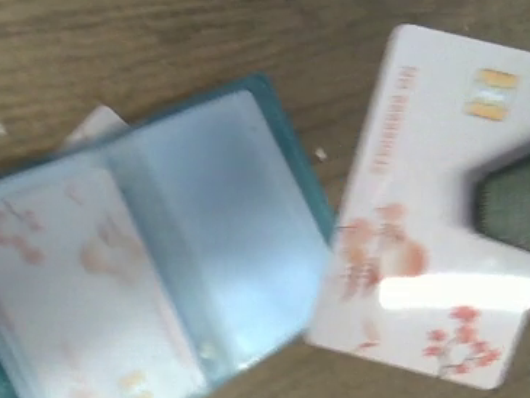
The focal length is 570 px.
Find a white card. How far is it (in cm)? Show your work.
Location: (424, 295)
Opposite edges: (416, 371), (507, 48)
Apparent size = √((507 - 416)² + (371 - 48)²) = 336 px
Physical size ≈ 8.4 cm
Distance from the camera = focal length × physical size / apparent size = 570 × 8.4 / 336 = 14.2 cm
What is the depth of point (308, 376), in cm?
23.8
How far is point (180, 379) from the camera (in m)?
0.201
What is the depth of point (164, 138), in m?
0.210
